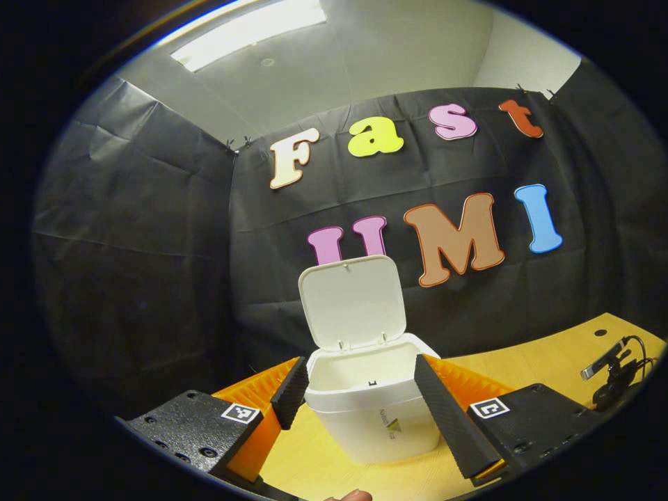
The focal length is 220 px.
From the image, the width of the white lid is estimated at 7 inches.
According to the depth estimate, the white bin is 9 inches from the camera.
